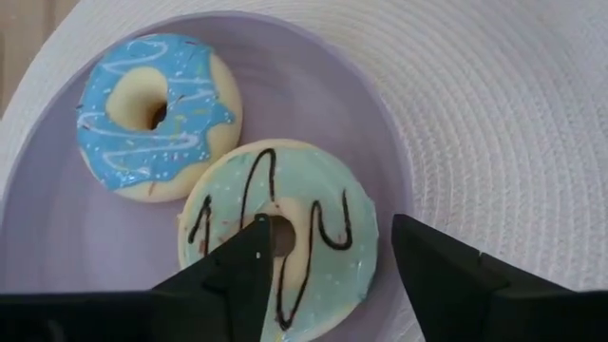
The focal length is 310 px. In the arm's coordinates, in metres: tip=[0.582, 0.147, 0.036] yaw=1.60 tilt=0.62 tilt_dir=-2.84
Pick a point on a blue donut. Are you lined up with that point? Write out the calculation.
Blue donut: at (156, 112)
Spot straight below the gripper: (334, 224)
Offset right in the picture: about -0.078 m
Offset up in the picture: about 0.050 m
Picture right, in the arm's axes = (cos(yaw), sin(yaw)) = (cos(1.60), sin(1.60)) = (-0.029, 1.000)
Picture up, in the arm's axes = (-sin(yaw), cos(yaw)) = (-1.000, -0.029)
Move = offset right * picture right + offset up * picture up = -0.078 * (-0.029, 1.000) + 0.050 * (-1.000, -0.029) = (-0.048, -0.079) m
New position = tip + move = (0.582, 0.147) + (-0.048, -0.079) = (0.534, 0.068) m
Length of the move = sqrt((-0.048)^2 + (-0.079)^2) = 0.092 m
Lined up (within 0.02 m)? 0.092 >= 0.02, so no
